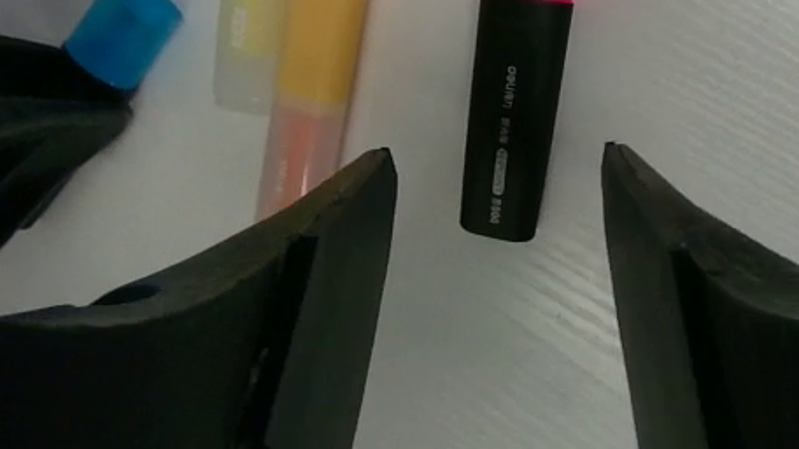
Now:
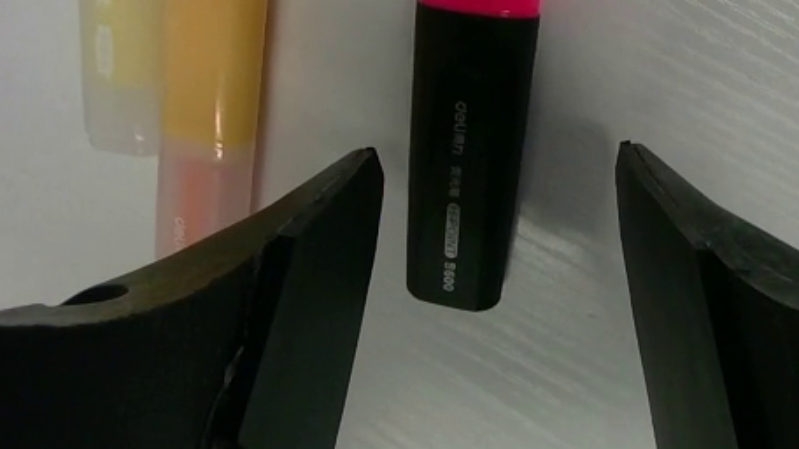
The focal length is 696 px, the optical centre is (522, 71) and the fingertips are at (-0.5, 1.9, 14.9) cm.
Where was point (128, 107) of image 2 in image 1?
[250, 73]
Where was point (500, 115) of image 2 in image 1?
[541, 77]
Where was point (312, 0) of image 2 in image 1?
out of view
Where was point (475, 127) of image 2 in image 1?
[521, 87]
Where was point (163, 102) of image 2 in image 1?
[280, 68]
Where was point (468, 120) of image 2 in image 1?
[517, 80]
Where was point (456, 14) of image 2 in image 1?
out of view
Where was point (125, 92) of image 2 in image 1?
[249, 60]
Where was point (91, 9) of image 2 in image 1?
out of view
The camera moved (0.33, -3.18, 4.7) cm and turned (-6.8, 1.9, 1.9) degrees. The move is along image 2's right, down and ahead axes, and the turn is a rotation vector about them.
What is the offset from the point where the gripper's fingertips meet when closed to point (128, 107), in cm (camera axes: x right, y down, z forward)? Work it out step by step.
Same point in image 1: (250, 73)
Lens distortion: small
Corrected for the turn = (250, 73) rotated by (6.8, -1.9, -1.9) degrees = (220, -1)
Disparity in y = -1 - 107 = -108 px
Pixels from centre = -1 - 71 = -72 px
Depth = (focal length * move down - pixels from centre * move ahead) / disparity = (696 * (-3.18) - (-72) * 4.7) / (-108) = (-2213.28 - (-338.4)) / (-108) = -1874.88 / (-108) = 17.4 cm
Right of the camera = (x - centre x) * depth / focal length = (128 - 522) * 17.4 / 696 = -9.8 cm
Down from the camera = (y - centre y) * depth / focal length = (107 - 71) * 17.4 / 696 = 0.9 cm
From the fingertips = (right, down, depth) - fingertips = (-9.8, 0.9, 17.4) - (-0.5, 1.9, 14.9) = (-9.3, -1.0, 2.5) cm
Between the fingers? no
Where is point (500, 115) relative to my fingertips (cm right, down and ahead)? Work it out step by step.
Same point in image 1: (541, 77)
Lens distortion: small
Corrected for the turn = (541, 77) rotated by (6.8, -1.9, -1.9) degrees = (517, -6)
Disparity in y = -6 - 115 = -121 px
Pixels from centre = -6 - 71 = -77 px
Depth = (focal length * move down - pixels from centre * move ahead) / disparity = (696 * (-3.18) - (-77) * 4.7) / (-121) = (-2213.28 - (-361.9)) / (-121) = -1851.38 / (-121) = 15.3 cm
Right of the camera = (x - centre x) * depth / focal length = (500 - 522) * 15.3 / 696 = -0.5 cm
Down from the camera = (y - centre y) * depth / focal length = (115 - 71) * 15.3 / 696 = 1.0 cm
From the fingertips = (right, down, depth) - fingertips = (-0.5, 1.0, 15.3) - (-0.5, 1.9, 14.9) = (0.0, -0.9, 0.4) cm
Between the fingers? maybe
